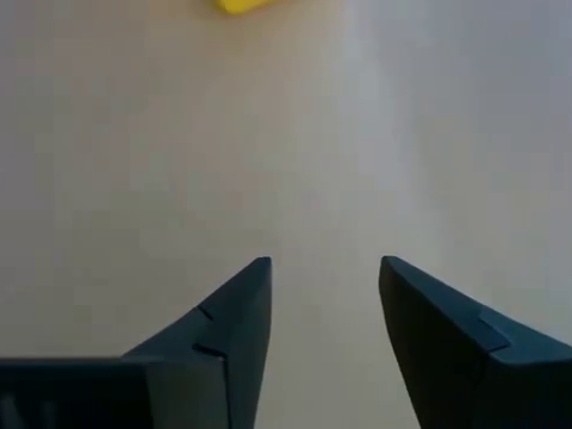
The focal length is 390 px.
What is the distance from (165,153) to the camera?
0.504 ft

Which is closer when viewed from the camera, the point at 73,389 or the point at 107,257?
the point at 73,389

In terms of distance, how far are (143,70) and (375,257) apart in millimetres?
126

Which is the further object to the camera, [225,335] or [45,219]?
[45,219]

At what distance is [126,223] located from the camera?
0.463ft

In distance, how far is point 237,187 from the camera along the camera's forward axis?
160mm

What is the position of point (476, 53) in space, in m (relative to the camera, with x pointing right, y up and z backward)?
(0.121, 0.103, -0.242)

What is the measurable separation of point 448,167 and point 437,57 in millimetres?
72

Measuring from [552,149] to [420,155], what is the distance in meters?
0.111

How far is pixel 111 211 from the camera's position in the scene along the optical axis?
140 millimetres

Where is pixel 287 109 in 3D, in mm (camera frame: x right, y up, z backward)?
(1, 48, -179)

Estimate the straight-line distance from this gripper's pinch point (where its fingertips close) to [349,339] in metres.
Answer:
0.060

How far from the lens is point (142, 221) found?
143 millimetres

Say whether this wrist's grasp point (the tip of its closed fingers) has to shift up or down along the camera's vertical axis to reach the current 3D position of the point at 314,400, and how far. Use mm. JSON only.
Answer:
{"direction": "down", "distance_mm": 51}

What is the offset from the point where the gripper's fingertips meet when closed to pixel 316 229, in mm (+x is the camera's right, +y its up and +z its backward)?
(-2, 13, -58)

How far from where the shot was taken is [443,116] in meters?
0.215

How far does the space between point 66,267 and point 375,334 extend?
0.120 metres

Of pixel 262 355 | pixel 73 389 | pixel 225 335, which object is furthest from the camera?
pixel 262 355

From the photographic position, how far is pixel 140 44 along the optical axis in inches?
6.42

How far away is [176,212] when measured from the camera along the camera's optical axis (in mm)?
148

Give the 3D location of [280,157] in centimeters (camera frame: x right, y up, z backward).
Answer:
(-0.2, 2.5, -17.1)

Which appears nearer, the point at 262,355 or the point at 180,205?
the point at 262,355

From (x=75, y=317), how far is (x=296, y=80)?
0.443 feet

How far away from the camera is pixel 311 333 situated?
0.153 meters

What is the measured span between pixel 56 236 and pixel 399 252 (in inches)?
5.42

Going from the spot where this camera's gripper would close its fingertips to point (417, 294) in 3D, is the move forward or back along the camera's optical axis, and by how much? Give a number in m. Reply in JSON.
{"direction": "back", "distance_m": 0.026}

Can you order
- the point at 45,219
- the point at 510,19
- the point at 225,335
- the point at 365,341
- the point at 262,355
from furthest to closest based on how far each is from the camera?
the point at 510,19 → the point at 365,341 → the point at 45,219 → the point at 262,355 → the point at 225,335
